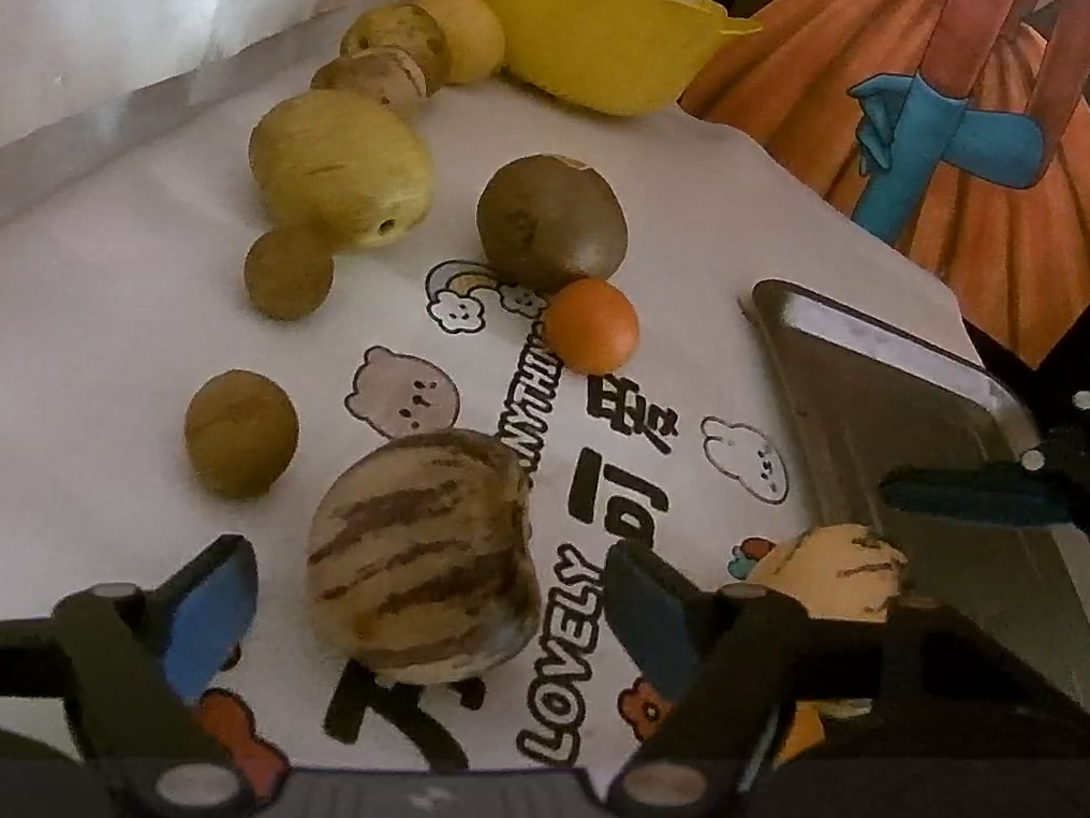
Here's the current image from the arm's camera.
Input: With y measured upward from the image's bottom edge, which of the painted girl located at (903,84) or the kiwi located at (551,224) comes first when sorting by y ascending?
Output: the kiwi
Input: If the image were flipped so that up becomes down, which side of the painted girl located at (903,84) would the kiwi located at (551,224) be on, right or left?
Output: left
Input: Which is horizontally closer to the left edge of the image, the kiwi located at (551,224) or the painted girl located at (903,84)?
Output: the kiwi
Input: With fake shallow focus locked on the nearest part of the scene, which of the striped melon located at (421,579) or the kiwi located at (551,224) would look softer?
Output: the kiwi
